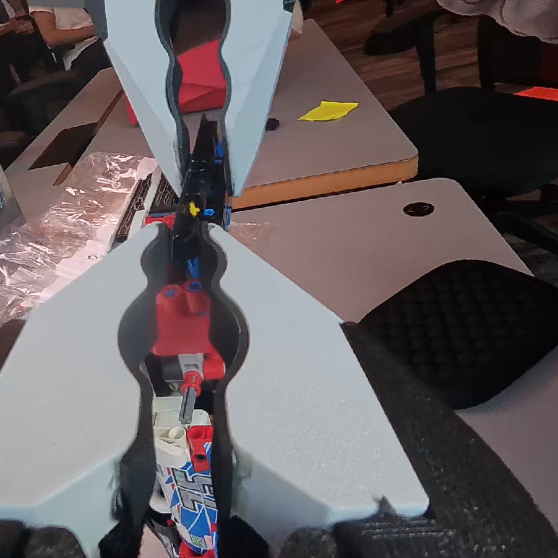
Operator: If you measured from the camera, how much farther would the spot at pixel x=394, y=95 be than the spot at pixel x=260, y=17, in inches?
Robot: 115.3
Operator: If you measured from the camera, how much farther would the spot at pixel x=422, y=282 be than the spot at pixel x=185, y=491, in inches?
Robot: 12.4
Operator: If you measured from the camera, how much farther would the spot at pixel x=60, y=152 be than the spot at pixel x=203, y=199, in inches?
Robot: 33.1
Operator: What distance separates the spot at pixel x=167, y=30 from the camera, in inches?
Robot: 7.1
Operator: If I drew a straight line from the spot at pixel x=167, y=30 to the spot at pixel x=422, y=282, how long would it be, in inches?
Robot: 15.9
